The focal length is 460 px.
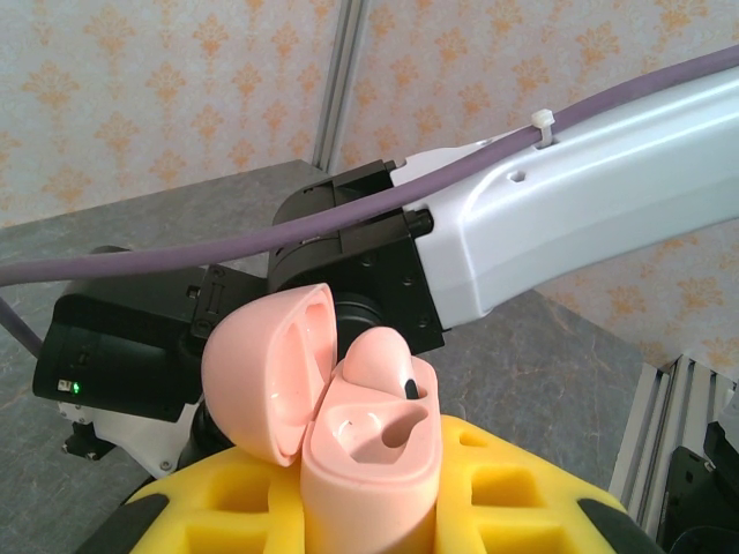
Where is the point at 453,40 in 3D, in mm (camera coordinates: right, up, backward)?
(144, 383, -728)

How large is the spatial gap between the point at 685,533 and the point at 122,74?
795 millimetres

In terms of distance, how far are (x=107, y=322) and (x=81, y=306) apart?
0.011 m

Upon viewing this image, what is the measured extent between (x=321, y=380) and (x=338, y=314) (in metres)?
0.069

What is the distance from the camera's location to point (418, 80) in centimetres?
78.7

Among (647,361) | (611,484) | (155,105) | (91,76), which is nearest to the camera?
(611,484)

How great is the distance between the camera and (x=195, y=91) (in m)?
0.667

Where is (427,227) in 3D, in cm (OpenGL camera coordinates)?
(2.2, 1.7, -15.7)

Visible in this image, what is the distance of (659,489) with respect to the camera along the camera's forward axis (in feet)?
1.537

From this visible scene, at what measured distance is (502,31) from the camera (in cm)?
67.9

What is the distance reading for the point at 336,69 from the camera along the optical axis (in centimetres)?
85.0

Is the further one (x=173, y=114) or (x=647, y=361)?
(x=647, y=361)

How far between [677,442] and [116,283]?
24.07 inches

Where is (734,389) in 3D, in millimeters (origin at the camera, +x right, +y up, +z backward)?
(515, -155, -625)

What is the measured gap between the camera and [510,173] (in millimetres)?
164

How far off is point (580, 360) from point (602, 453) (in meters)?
0.149

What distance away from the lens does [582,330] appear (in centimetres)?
66.6

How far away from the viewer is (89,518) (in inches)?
12.59

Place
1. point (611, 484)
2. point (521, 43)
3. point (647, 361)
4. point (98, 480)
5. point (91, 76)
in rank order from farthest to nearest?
1. point (647, 361)
2. point (521, 43)
3. point (91, 76)
4. point (611, 484)
5. point (98, 480)

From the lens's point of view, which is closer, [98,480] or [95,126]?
[98,480]

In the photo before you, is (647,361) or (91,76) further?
(647,361)

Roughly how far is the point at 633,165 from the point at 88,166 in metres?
0.646

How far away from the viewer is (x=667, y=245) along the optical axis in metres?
0.642
